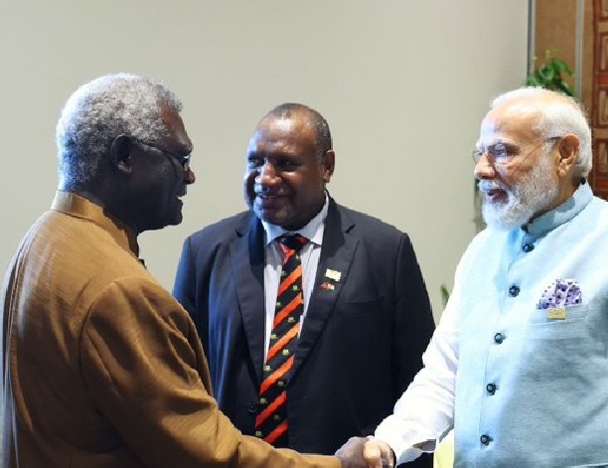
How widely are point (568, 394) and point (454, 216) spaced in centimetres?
442

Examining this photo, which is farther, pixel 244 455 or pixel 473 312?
pixel 473 312

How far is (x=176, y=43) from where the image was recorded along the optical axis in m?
4.45

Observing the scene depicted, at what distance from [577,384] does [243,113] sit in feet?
9.02

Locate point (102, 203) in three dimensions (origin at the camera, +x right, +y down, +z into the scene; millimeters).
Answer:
(-408, -63, 2117)

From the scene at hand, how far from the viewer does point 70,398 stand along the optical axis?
196 centimetres

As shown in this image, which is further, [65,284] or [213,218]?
[213,218]

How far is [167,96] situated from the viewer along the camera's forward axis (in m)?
2.19

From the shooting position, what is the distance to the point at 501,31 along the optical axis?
7103 mm

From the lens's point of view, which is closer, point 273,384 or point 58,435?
point 58,435

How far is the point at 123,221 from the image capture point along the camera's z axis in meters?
2.15

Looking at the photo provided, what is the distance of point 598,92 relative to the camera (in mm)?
7302

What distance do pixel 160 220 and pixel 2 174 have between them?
1.85 metres

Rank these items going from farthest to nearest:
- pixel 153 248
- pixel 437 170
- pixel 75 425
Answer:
pixel 437 170 > pixel 153 248 > pixel 75 425

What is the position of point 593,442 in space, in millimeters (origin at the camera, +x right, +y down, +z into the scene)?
(646, 466, 2345)

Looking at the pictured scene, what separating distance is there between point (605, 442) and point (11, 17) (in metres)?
2.61

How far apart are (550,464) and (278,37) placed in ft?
10.2

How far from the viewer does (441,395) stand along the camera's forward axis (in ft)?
8.95

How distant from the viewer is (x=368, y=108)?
574cm

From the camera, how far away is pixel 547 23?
7.42 m

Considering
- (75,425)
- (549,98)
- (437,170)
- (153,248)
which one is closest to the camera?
(75,425)

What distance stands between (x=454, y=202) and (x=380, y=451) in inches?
169

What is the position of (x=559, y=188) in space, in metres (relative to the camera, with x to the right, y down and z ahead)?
(0.62, -0.11, 2.53)
